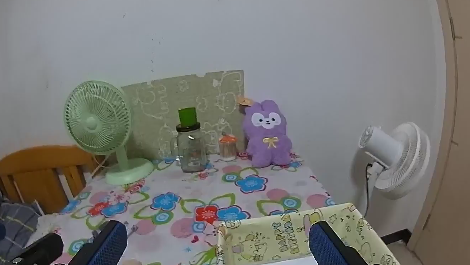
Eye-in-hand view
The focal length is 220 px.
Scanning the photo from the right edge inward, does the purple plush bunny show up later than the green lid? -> No
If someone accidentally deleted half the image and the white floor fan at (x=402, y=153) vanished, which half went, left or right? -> Right
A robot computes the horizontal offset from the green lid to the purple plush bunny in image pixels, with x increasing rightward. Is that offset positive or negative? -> Positive
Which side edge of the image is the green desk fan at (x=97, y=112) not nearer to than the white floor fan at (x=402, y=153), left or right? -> Right
